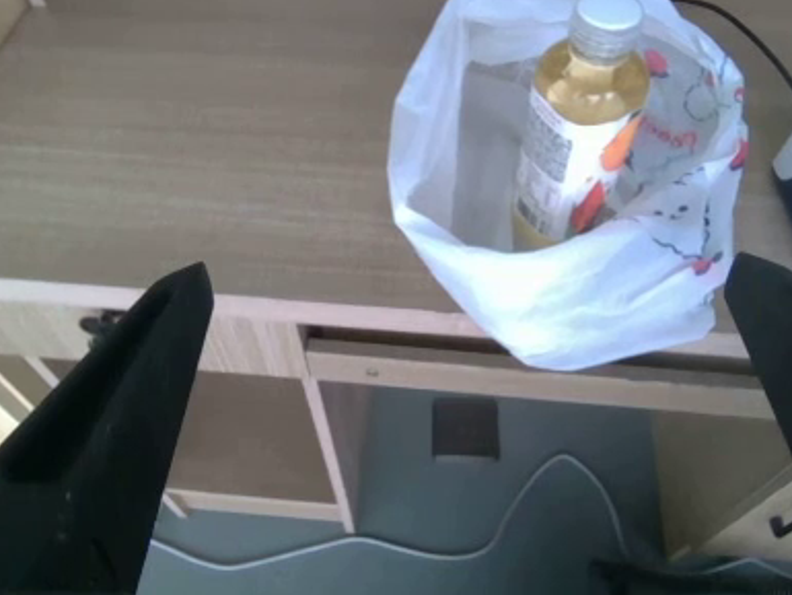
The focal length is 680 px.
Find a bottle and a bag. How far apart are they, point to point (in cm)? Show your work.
Bottle: pixel (593, 75), depth ≈ 38.5 cm
Bag: pixel (589, 301), depth ≈ 39.2 cm
Gap in the image plane ≈ 12.8 cm
Depth gap = 39.2 - 38.5 = 0.7 cm
Distance = sqrt(gap in the image plane^2 + depth gap^2) = sqrt(12.8^2 + 0.7^2) = 12.8 cm
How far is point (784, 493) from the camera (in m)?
0.751
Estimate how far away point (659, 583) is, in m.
1.023
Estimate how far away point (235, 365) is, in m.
0.579
